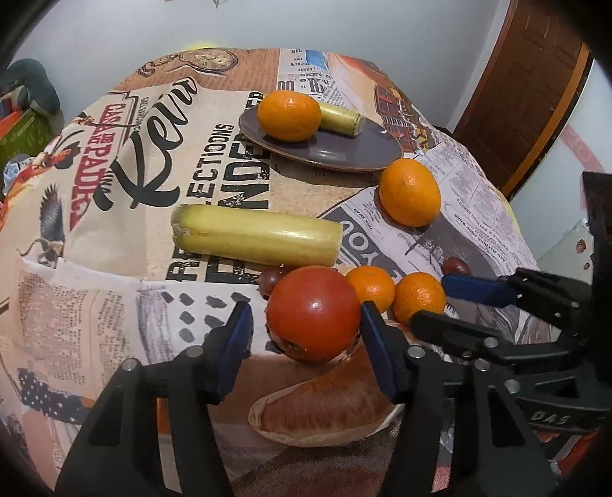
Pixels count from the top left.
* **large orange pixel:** (409, 190)
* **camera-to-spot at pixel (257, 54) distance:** 40 centimetres.
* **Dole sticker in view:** False.
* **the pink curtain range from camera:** Not found.
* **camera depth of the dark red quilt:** No dark red quilt in view.
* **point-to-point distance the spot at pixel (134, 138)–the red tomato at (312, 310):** 24 centimetres.
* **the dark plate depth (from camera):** 25 centimetres.
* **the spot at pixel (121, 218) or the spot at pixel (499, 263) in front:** The spot at pixel (121, 218).
